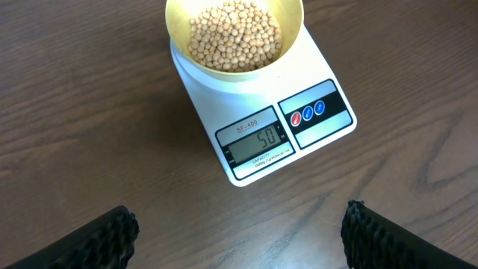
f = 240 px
- What's the horizontal offset of the white scale @ <269, 123> from the tool tip in this view? Round it. Use a full sentence.
- Relative to the jaws, the side-to-side position of the white scale @ <269, 123> is 0.03 meters right.
- What's the horizontal offset of the pale yellow-green bowl @ <176, 22> from the tool tip in this view? Round it. Use a full sentence.
- Relative to the jaws, the side-to-side position of the pale yellow-green bowl @ <176, 22> is 0.06 meters left.
- What's the horizontal offset of the display @ <263, 139> from the tool tip in this view? Round it. Use a full sentence.
- Relative to the jaws, the side-to-side position of the display @ <263, 139> is 0.02 meters right.
